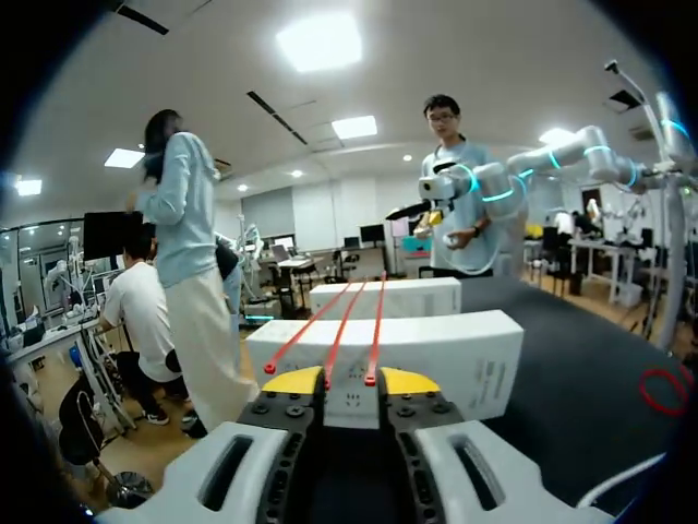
depth of the red tape at (x=340, y=329) = 0.23 meters
the spot at (x=343, y=137) distance to camera = 3.16 meters
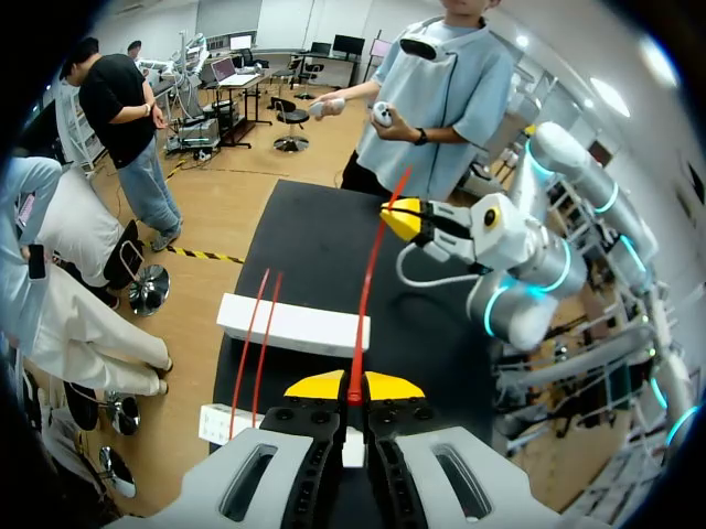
depth of the spot at (x=469, y=344) = 0.57 meters
the spot at (x=233, y=274) distance to camera = 1.32 meters
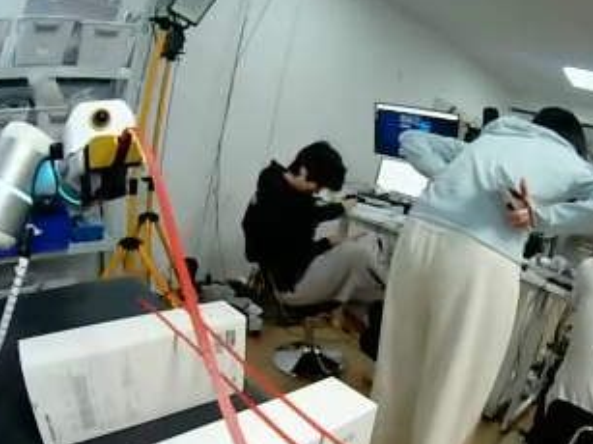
depth of the spot at (x=257, y=83) = 2.83 meters
the spot at (x=145, y=55) distance to camera = 2.08 meters
